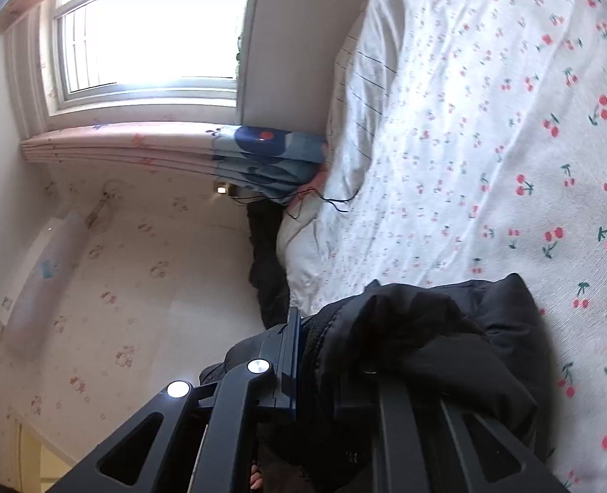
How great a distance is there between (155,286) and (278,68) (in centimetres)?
120.9

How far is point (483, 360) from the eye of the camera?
0.06 metres

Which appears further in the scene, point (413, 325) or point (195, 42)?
point (195, 42)

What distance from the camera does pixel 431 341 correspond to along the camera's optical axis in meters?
0.07

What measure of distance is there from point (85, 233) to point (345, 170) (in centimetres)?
171.6

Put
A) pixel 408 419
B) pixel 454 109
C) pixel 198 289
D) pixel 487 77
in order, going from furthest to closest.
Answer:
pixel 198 289 → pixel 454 109 → pixel 487 77 → pixel 408 419

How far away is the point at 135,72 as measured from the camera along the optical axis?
0.88 m

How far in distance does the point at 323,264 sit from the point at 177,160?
31.36 inches

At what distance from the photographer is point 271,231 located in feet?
3.94

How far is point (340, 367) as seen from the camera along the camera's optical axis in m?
0.07

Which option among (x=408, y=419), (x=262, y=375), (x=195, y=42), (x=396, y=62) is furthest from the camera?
(x=195, y=42)

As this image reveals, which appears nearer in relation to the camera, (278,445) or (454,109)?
(278,445)

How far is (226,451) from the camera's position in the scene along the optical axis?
0.04m

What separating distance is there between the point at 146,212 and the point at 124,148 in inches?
23.95

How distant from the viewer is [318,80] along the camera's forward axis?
2.629ft

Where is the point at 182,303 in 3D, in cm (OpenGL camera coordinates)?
(-62.5, -29.0, -121.7)

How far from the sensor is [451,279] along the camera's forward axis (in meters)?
0.21

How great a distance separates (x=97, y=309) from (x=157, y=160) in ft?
2.89

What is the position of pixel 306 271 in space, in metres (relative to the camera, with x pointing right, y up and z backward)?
(0.009, -0.091, -0.962)

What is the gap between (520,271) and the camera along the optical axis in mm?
129

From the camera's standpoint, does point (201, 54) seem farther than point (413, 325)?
Yes

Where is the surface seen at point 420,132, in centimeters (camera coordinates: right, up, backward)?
(16.3, 16.1, -31.4)

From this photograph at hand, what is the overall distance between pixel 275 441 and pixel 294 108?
102.7cm
